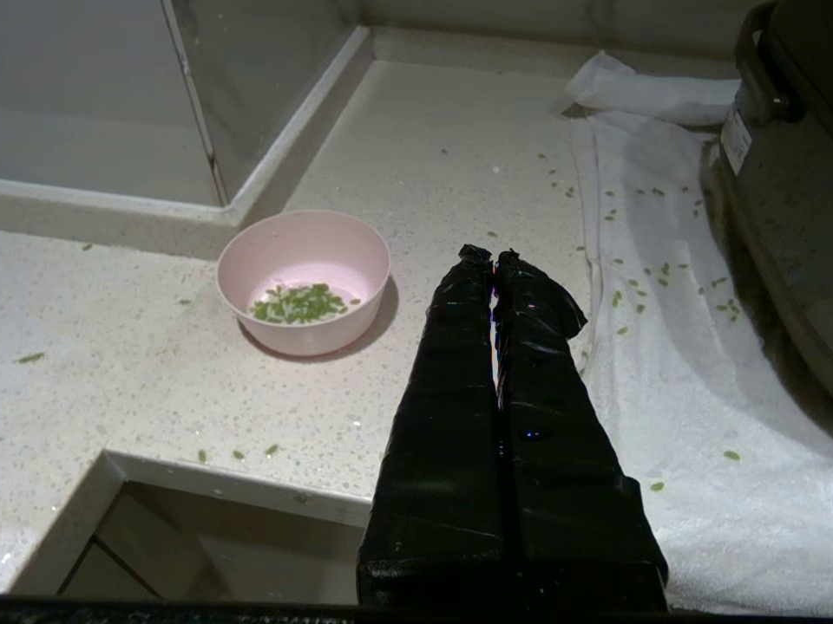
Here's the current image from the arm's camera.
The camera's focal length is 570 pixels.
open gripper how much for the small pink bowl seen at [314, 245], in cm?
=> 11.8 centimetres
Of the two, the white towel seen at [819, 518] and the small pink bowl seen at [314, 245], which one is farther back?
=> the small pink bowl
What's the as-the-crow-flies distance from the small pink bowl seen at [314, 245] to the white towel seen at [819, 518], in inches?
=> 14.9 inches
